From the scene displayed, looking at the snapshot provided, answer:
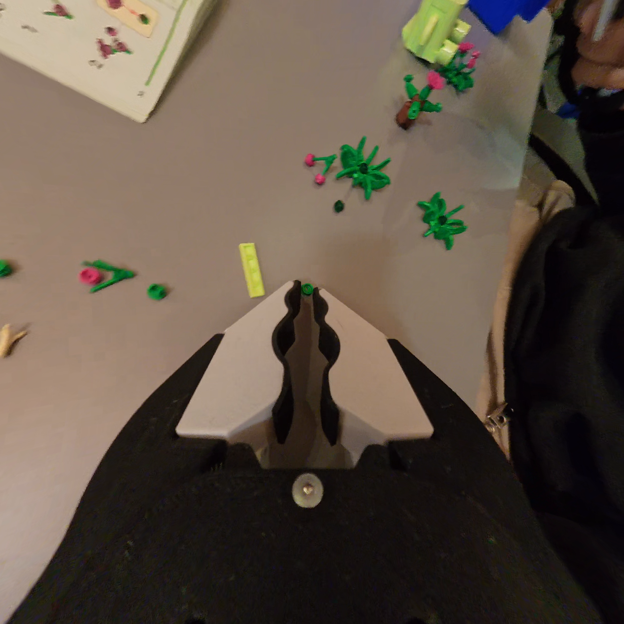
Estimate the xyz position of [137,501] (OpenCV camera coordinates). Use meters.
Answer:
(-0.034, 0.037, 0.052)

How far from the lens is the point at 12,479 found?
99mm

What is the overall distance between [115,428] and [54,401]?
0.026 metres

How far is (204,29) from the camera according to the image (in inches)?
6.91

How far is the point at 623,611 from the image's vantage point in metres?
0.151

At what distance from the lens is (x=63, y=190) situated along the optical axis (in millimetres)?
126

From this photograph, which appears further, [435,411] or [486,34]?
[486,34]

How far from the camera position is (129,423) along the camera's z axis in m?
0.066

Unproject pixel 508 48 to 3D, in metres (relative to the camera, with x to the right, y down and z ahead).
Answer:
(0.260, -0.348, 0.346)

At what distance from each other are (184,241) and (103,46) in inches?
4.54

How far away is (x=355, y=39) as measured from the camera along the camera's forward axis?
232 millimetres

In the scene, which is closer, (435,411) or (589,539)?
(435,411)

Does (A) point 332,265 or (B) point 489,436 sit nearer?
(B) point 489,436

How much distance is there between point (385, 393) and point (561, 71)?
0.330 m

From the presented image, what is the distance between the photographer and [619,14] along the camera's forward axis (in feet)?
0.563

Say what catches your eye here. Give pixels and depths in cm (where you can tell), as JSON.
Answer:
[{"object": "tabletop", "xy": [202, 189], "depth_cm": 15.2}, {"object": "small green stud", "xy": [306, 289]}]

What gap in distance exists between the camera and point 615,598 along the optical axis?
0.512 ft

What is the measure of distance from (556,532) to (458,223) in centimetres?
24.3
